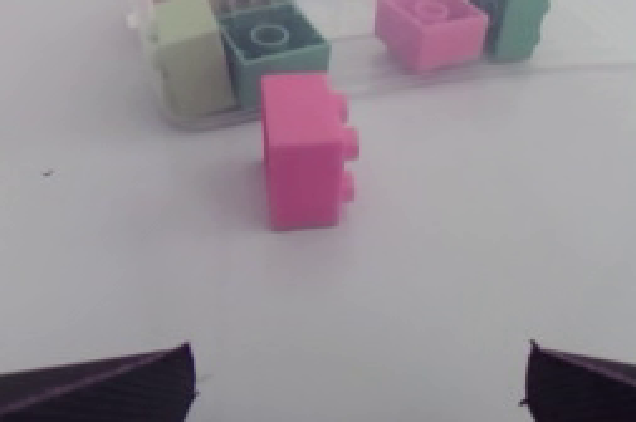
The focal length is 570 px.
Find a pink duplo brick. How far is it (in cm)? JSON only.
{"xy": [312, 141], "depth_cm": 14.0}
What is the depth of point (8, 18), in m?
0.245
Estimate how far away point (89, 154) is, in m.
0.178
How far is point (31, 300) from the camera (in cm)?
13.8
